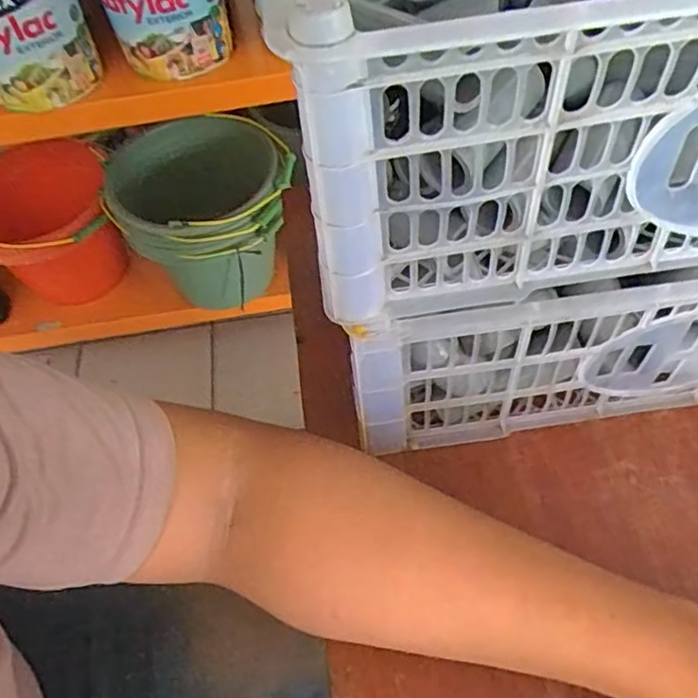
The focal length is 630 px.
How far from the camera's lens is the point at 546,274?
313 mm

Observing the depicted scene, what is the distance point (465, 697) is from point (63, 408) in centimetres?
26.5

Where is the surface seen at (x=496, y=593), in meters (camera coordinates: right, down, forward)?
(0.073, 0.122, 0.314)

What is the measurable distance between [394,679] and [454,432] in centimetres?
15.8

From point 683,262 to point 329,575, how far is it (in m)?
0.242

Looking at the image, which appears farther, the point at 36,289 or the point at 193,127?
the point at 36,289

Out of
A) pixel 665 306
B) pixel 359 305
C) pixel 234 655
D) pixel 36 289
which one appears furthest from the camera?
pixel 36 289

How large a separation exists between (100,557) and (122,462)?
0.161 feet

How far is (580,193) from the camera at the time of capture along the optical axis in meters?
0.279

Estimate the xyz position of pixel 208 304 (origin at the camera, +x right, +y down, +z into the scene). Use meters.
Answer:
(-0.267, -0.086, 1.202)

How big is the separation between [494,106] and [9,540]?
11.12 inches

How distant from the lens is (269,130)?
3.331 feet

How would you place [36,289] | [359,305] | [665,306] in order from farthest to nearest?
[36,289] > [665,306] > [359,305]

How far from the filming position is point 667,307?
339 mm

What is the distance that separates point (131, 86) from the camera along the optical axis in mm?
817

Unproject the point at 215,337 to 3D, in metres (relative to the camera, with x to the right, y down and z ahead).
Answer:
(-0.299, -0.026, 1.410)

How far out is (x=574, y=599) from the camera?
0.313 m

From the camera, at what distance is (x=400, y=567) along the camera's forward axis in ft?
1.057

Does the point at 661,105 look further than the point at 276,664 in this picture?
No

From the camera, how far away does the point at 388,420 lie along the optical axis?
1.291 feet

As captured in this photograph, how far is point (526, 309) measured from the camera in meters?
0.322

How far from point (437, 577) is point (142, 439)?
0.552ft
